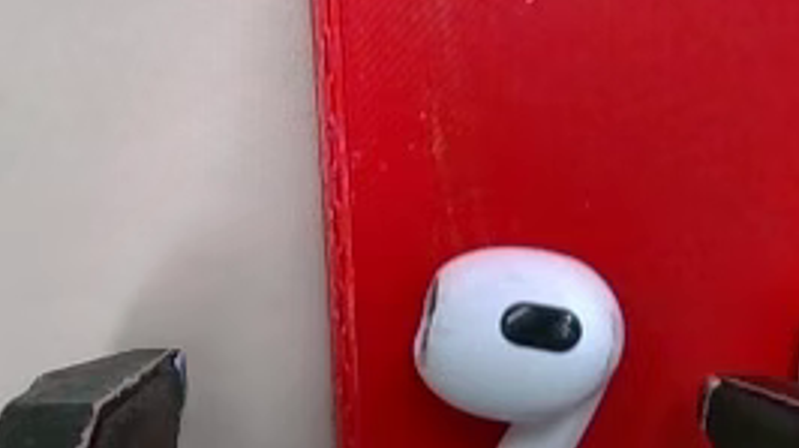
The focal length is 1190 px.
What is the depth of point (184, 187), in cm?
10.6
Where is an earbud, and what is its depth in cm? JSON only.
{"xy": [521, 329], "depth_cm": 10.0}
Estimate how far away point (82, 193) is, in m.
0.106
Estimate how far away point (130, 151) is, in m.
0.106
